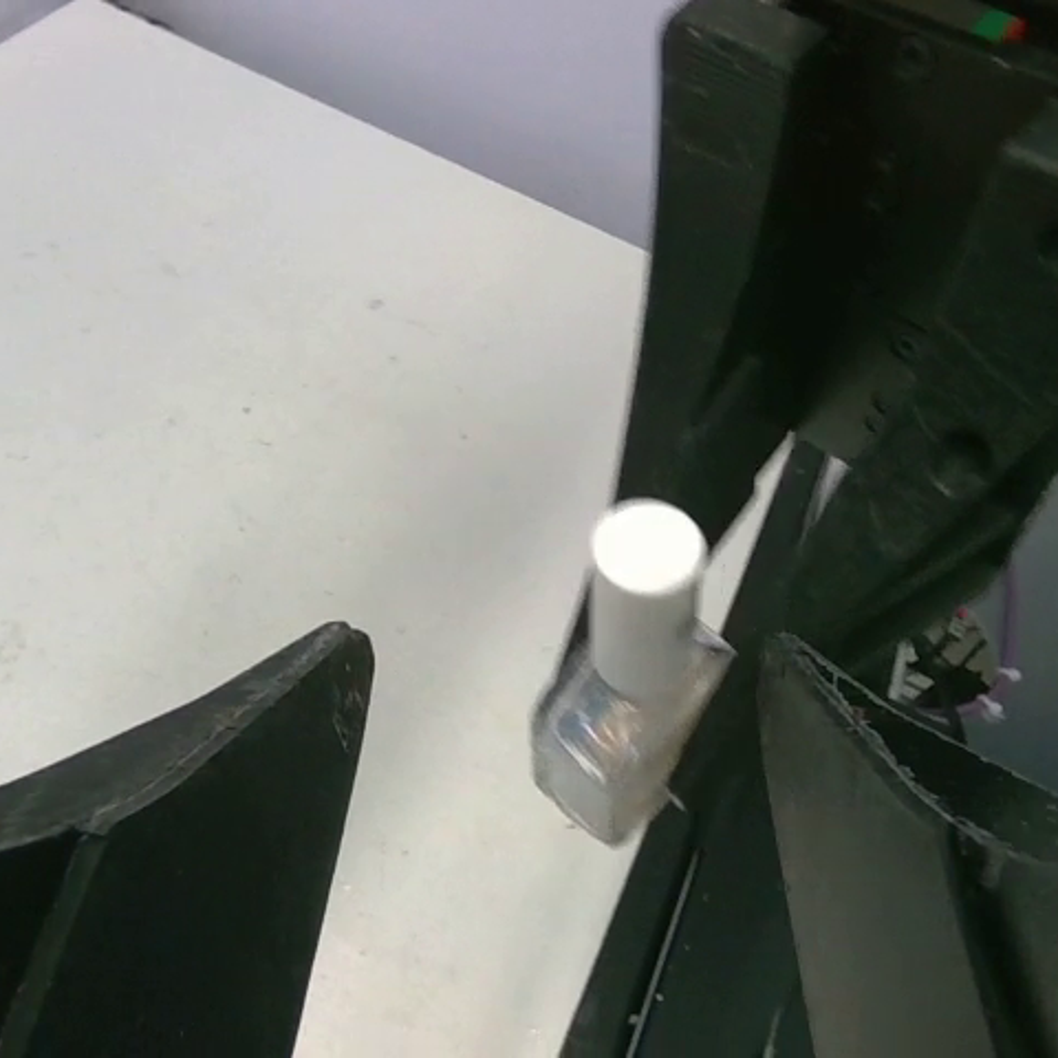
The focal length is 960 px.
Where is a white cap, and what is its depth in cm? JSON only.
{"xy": [646, 538], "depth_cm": 13.3}
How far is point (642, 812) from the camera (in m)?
0.166
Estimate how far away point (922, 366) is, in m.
0.130
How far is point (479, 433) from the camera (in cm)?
65.0
